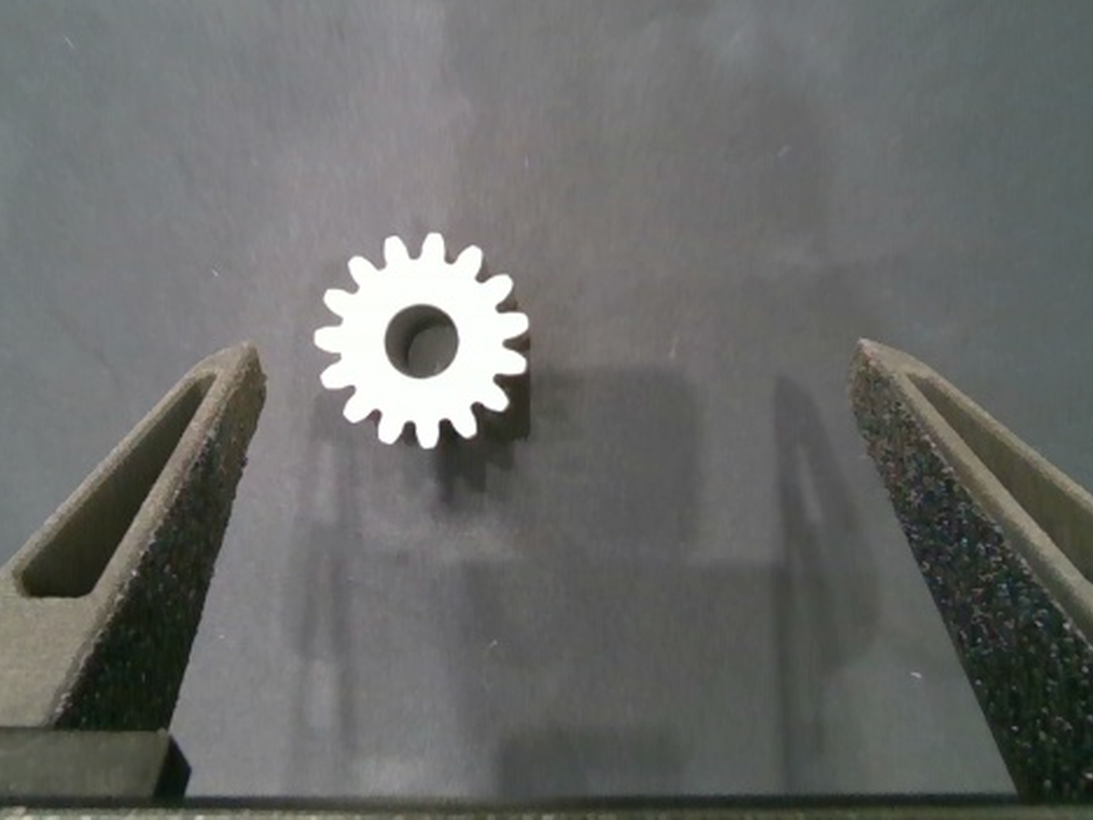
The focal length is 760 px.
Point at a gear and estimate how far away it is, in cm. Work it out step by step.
Pixel: (423, 293)
Endpoints: (416, 435), (428, 237)
Apparent span = √((428 - 416)² + (435 - 237)²) = 198 px
Real span ≈ 3.8 cm
Distance from the camera = focal length · real span / apparent span = 760 · 3.8 / 198 = 14.6 cm
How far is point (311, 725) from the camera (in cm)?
17.7
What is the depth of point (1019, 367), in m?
0.168
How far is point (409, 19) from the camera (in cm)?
17.8
